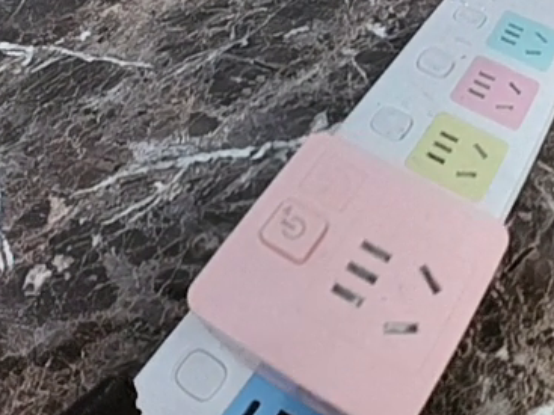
Q1. With y pointing up, when moving the mouse from the power strip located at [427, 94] to the pink adapter, is the vertical offset negative or positive?
A1. Negative.

Q2. Viewing this photo on a small screen that starts at the top and scrolls down, which of the power strip or the pink adapter comes into view last?
A2. The pink adapter.

Q3. If this photo were mirrored left to right, would the power strip end up on the left half?
A3. Yes.

Q4. Does the power strip fail to be farther from the lens than the pink adapter?
A4. No.

Q5. Which side should I shove the power strip from, right or left, so it slides out of the frame across the more distant side edge?
A5. Right.

